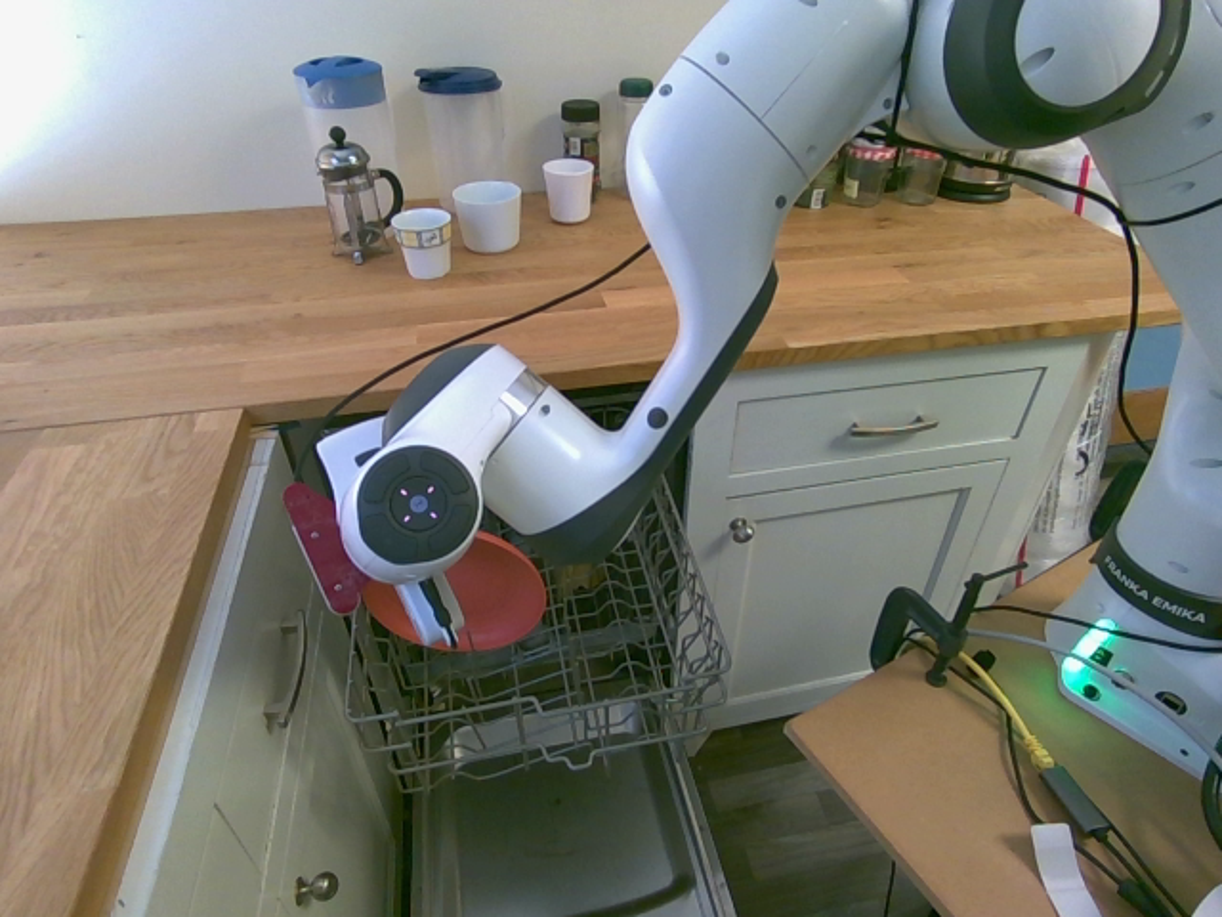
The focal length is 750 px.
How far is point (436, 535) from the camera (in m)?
0.440
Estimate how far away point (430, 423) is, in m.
0.464
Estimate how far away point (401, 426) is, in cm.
48.8
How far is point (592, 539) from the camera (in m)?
0.512
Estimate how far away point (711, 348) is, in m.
0.467
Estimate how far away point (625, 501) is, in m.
0.511
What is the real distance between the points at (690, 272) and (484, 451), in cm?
16.8
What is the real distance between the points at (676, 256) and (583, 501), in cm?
17.3
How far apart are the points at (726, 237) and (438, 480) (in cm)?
21.9
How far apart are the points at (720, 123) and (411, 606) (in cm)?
41.6
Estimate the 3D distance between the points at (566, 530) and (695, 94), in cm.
27.9
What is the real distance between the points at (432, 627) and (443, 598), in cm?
2.4
